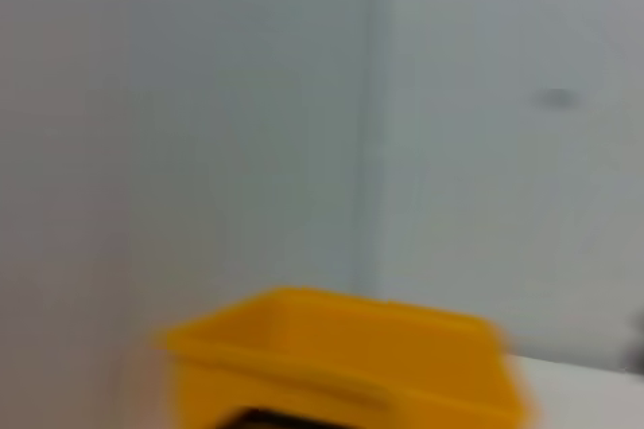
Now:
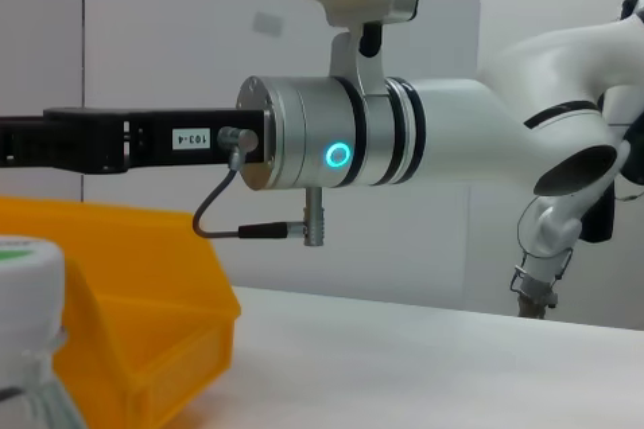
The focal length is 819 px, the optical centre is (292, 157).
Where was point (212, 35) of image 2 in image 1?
[509, 113]
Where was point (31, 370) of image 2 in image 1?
out of view
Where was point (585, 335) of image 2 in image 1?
out of view
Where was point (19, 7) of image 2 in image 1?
[334, 103]
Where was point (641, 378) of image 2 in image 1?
out of view
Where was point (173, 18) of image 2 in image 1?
[470, 97]
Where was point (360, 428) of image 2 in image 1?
out of view
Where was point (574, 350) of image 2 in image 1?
out of view
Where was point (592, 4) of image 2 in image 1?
out of view
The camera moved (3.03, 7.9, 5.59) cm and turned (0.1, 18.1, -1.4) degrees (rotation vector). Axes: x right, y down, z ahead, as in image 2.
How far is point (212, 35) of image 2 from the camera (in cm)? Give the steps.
Match in image 1: (509, 113)
Lens distortion: small
With the camera's turn undone = (509, 113) rotated by (-0.1, -18.1, 1.4) degrees = (246, 118)
Shift in y = 118 − 35 = 83 px
Pixels from centre = 118 − 157 = -39 px
Depth = (focal length × move down − pixels from centre × move ahead) ÷ shift = (819 × 7.9 − (-39) × 5.59) ÷ 83 = (6470.1 − (-218.01)) ÷ 83 = 6688.11 ÷ 83 = 80.6 cm
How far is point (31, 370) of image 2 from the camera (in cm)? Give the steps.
Match in image 1: out of view, so can't triangulate
Depth by eye ≈ 16.0 cm
